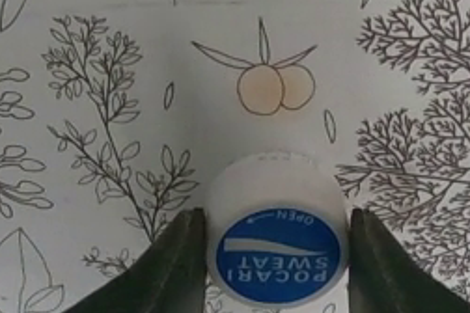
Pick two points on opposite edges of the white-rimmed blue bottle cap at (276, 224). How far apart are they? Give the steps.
True size ≈ 3.0 cm
Endpoints: (276, 153), (276, 306)
Apparent size = 306 - 153 = 153 px
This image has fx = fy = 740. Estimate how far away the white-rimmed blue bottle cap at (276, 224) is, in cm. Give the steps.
Distance from the camera = focal length * true size / apparent size = 740 * 3.0 / 153 = 14.5 cm
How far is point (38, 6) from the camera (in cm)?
12.9
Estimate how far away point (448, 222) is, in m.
0.163
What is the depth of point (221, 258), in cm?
13.6
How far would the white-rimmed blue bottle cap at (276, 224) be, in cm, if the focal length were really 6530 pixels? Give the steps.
Distance from the camera = focal length * true size / apparent size = 6530 * 3.0 / 153 = 128.0 cm
